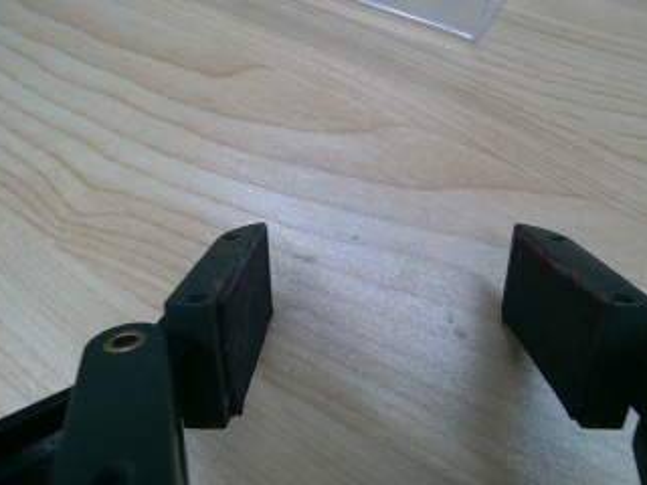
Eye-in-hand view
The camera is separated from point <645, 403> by 6cm.
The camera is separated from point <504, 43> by 15cm.
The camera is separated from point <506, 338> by 10cm.
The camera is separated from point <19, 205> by 13cm.
